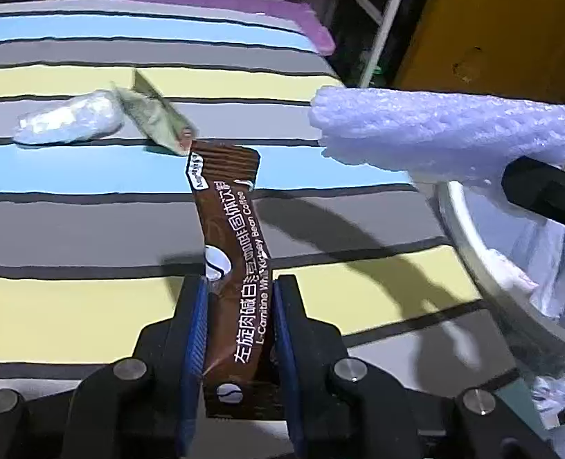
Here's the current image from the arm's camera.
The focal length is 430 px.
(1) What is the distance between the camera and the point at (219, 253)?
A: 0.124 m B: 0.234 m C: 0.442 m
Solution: A
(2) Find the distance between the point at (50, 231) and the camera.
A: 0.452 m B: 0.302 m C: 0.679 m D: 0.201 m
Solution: D
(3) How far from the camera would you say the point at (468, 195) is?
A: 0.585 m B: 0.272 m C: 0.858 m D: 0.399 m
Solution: D
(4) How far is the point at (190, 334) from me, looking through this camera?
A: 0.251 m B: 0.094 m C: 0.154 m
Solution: B
